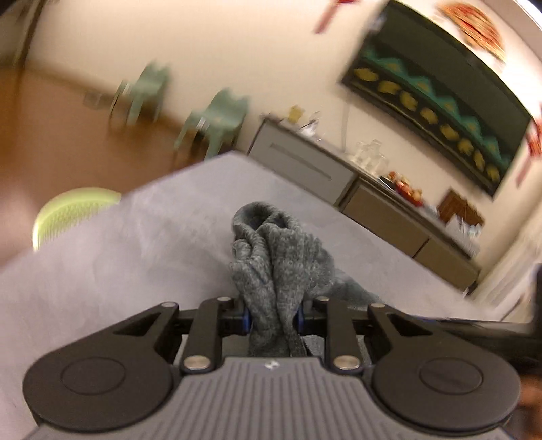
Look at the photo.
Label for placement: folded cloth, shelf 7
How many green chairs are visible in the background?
There are two green chairs visible in the background.
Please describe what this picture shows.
The picture shows a crumpled dark grey cloth held above a grey surface by a black gripper, with a room containing furniture and wall decorations blurred in the background.
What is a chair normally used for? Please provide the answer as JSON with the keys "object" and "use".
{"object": "chair", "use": "sitting"}
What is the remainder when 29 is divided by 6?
The remainder is 5.
How far do you reckon the grey table at pixel [136, 244] is from the yellow-green stool at pixel [68, 217], in m? Roughly is fine.
0.4 m.
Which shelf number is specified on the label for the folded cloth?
The label specifies shelf 7.
